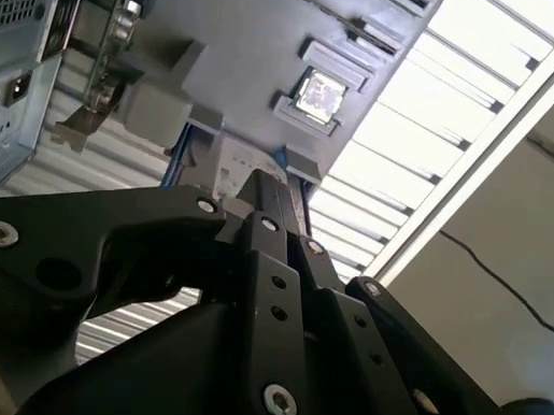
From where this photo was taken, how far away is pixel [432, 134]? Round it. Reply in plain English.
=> Looks like 0.38 m.
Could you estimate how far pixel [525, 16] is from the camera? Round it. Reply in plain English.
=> It's 0.33 m away.
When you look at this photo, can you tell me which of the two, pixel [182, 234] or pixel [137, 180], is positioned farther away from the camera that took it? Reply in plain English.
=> My answer is pixel [137, 180].
